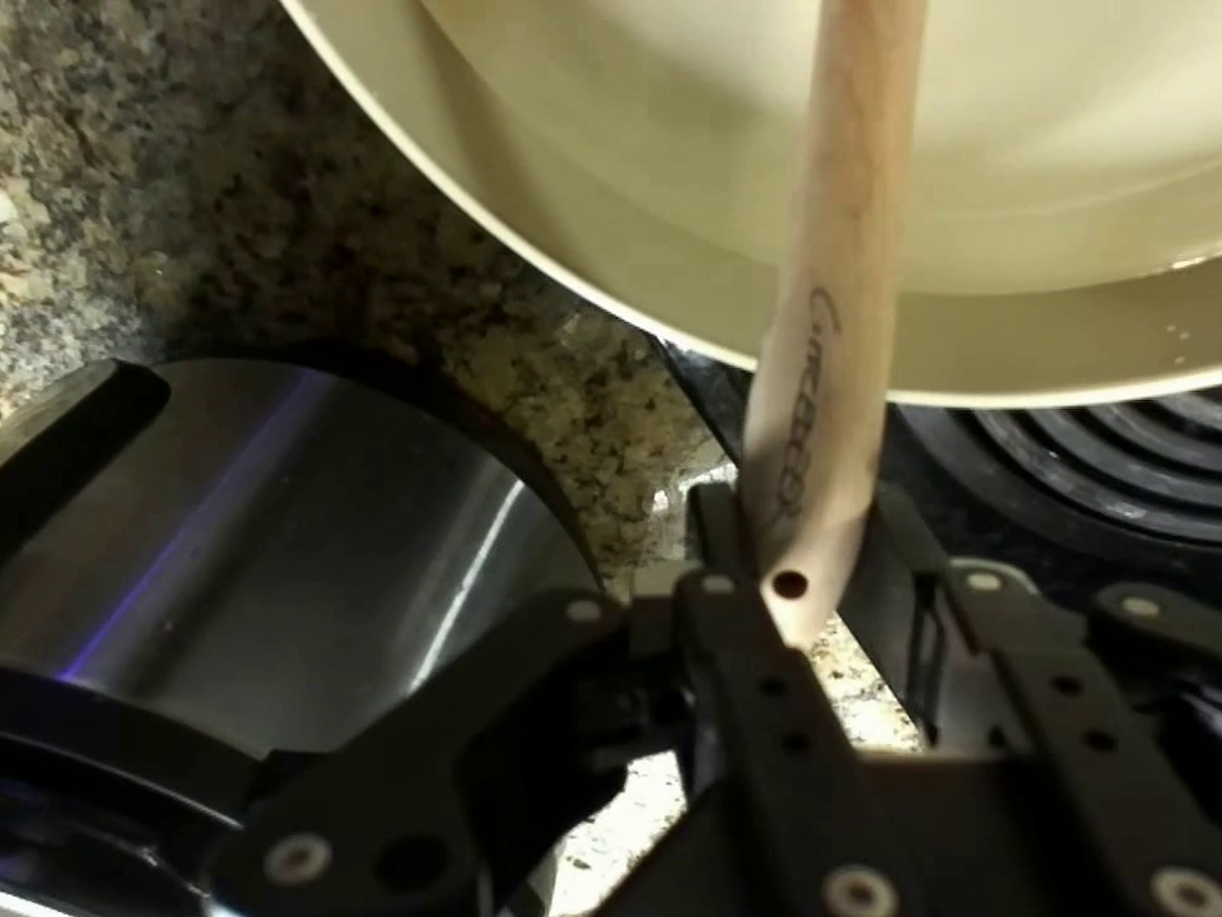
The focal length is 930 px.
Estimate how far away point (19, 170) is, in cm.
33.8
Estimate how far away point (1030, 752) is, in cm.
9.2
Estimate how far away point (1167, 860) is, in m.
0.072
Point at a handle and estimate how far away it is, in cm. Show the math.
Pixel: (826, 371)
Edge pixels: (775, 312), (894, 330)
Apparent span = sqrt((894 - 775)**2 + (330 - 312)**2) = 120 px
Real span ~ 1.9 cm
Distance from the camera = focal length * real span / apparent span = 930 * 1.9 / 120 = 14.7 cm
